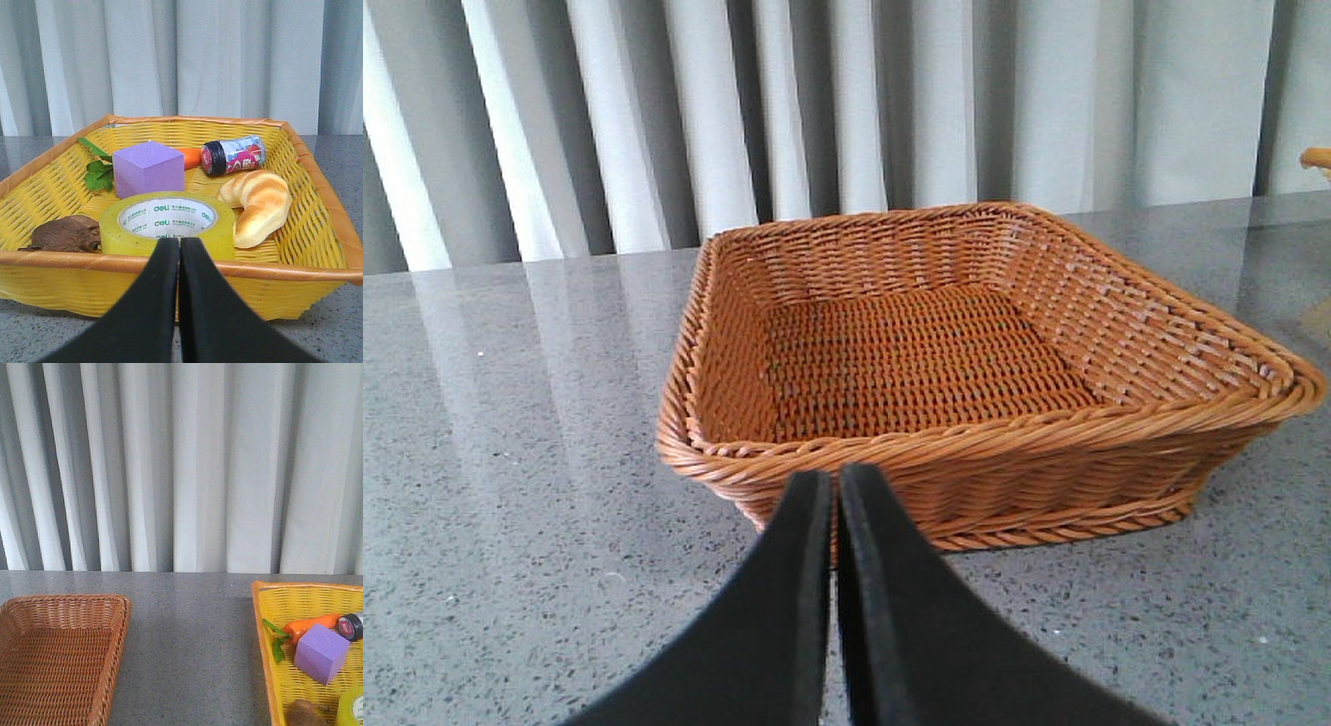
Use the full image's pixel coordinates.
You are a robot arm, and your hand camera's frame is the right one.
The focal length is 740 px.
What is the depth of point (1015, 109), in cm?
75.4
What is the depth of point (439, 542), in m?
0.322
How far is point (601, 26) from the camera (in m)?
0.665
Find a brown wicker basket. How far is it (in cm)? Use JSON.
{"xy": [998, 441], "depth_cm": 23.9}
